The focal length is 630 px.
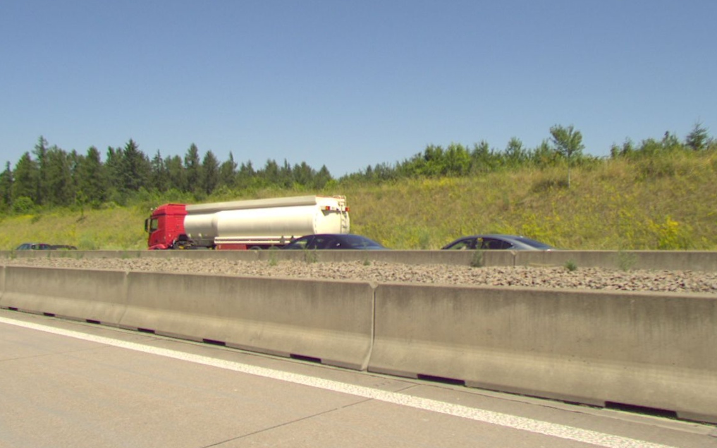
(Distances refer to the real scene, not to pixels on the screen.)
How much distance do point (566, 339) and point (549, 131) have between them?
3025cm

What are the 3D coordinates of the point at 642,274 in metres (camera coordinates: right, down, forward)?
(3.33, 0.58, 7.42)

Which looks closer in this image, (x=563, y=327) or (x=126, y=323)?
(x=563, y=327)

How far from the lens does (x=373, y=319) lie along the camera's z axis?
7406 mm

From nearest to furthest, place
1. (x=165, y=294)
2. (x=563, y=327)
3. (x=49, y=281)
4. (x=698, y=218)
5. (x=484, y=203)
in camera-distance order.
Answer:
(x=563, y=327) → (x=165, y=294) → (x=49, y=281) → (x=698, y=218) → (x=484, y=203)

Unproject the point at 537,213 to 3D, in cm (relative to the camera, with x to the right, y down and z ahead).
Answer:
(966, -53, 3415)

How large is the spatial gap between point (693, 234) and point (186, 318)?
24069 mm

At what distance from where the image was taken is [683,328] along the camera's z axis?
5.40 metres

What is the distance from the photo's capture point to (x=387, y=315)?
727 centimetres

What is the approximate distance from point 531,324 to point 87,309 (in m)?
9.38

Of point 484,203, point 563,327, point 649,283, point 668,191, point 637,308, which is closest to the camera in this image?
point 637,308

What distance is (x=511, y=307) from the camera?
20.9ft

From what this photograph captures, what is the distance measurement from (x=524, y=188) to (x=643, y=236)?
29.8 ft

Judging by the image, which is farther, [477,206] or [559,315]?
[477,206]

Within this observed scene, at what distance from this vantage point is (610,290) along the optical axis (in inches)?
278

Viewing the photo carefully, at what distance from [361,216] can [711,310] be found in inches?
818

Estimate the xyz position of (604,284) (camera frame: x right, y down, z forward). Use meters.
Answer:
(2.80, 0.67, 7.21)

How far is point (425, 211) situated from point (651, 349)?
34.1 meters

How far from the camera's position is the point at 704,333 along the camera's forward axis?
528 cm

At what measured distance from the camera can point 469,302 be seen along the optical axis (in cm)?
666

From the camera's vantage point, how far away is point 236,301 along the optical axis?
9.20 m

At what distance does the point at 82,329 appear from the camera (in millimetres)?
11470

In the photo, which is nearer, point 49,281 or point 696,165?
point 49,281
